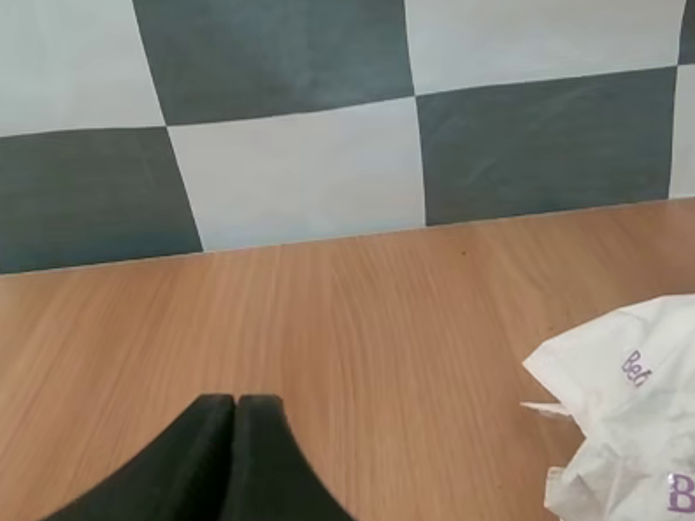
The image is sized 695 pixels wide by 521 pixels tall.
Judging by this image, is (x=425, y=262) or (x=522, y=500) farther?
(x=425, y=262)

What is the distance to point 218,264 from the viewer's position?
454mm

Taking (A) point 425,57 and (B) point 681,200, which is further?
(B) point 681,200

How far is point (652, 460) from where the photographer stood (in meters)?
0.201

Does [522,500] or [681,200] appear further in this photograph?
[681,200]

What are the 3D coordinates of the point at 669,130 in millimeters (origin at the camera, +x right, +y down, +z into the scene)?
(197, -80, 425)

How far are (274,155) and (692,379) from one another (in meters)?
0.286

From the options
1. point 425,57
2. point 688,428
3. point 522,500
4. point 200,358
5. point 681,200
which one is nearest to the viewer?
point 688,428

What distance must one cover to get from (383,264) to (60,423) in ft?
0.672

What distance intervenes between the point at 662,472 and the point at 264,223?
0.308 meters

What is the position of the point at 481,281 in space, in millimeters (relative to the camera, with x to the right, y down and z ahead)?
(77, 12, 397)

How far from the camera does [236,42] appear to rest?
0.394 metres

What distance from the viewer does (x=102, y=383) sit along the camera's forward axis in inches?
14.19

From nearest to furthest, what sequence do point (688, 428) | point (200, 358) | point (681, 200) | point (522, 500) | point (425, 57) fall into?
1. point (688, 428)
2. point (522, 500)
3. point (200, 358)
4. point (425, 57)
5. point (681, 200)

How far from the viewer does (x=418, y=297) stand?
1.284 ft

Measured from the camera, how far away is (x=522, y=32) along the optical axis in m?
0.397

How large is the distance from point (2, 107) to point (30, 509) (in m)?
0.252

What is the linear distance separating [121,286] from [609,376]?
32.5cm

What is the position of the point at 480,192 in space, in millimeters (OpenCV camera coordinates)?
(85, -44, 445)

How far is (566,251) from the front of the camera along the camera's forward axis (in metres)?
0.412

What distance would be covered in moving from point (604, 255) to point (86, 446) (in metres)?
0.299

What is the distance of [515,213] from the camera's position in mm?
451

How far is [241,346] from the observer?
1.224 feet
